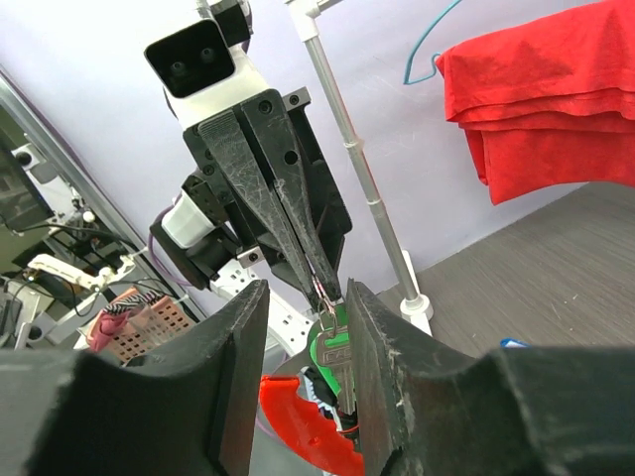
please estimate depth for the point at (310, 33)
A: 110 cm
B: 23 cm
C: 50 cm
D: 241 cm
C
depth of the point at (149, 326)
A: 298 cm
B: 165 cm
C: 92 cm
C
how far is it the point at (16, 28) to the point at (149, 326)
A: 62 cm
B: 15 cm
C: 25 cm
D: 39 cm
A
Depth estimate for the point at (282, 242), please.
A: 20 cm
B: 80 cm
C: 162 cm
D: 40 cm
A
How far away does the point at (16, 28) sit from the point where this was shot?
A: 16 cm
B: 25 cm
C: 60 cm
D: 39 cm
C
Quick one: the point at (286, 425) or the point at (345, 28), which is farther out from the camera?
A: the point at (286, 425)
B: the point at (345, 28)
B
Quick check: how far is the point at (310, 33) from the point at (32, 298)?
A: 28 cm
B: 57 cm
B
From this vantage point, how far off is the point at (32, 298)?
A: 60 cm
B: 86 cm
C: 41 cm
A
